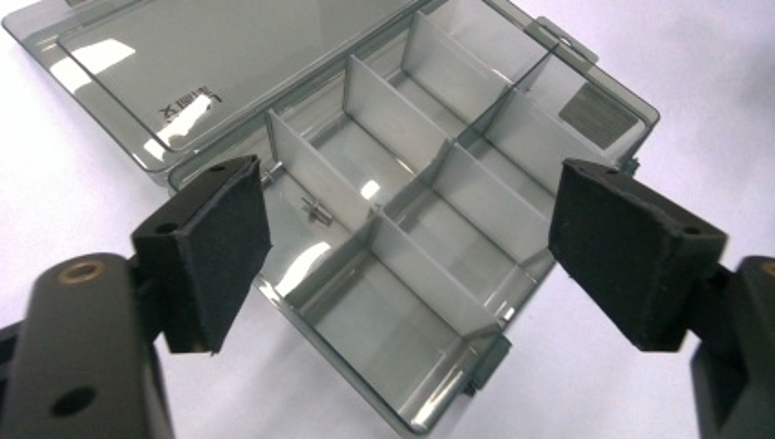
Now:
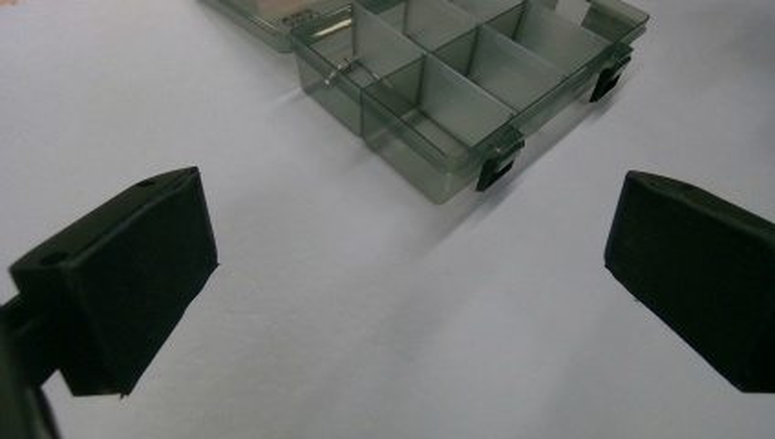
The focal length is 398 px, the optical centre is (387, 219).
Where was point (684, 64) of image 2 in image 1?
[678, 140]
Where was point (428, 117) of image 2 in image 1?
[380, 260]
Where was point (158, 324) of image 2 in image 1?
on the gripper
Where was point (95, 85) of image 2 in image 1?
out of view
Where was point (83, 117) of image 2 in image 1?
out of view
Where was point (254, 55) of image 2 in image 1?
[127, 162]
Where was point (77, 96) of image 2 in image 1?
out of view
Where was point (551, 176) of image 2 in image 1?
[534, 342]
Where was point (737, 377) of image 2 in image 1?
on the gripper
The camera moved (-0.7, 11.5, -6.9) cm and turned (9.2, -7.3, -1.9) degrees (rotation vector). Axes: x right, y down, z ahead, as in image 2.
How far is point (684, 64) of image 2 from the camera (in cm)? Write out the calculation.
Match in image 1: (678, 140)
Lens distortion: small
With the camera's turn undone = (678, 140) rotated by (-9.2, 7.3, 1.9) degrees = (760, 211)
Disparity in y = 211 − 64 = 147 px
Pixels from centre = 211 − 219 = -8 px
Depth = (focal length × move down − pixels from centre × move ahead) ÷ disparity = (398 × 11.5 − (-8) × (-6.9)) ÷ 147 = (4577 − 55.2) ÷ 147 = 4521.8 ÷ 147 = 30.8 cm
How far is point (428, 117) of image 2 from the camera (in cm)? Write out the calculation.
Match in image 1: (380, 260)
Lens distortion: small
With the camera's turn undone = (380, 260) rotated by (-9.2, 7.3, 1.9) degrees = (429, 327)
Disparity in y = 327 − 117 = 210 px
Pixels from centre = 327 − 219 = 108 px
Depth = (focal length × move down − pixels from centre × move ahead) ÷ disparity = (398 × 11.5 − 108 × (-6.9)) ÷ 210 = (4577 − (-745.2)) ÷ 210 = 5322.2 ÷ 210 = 25.3 cm
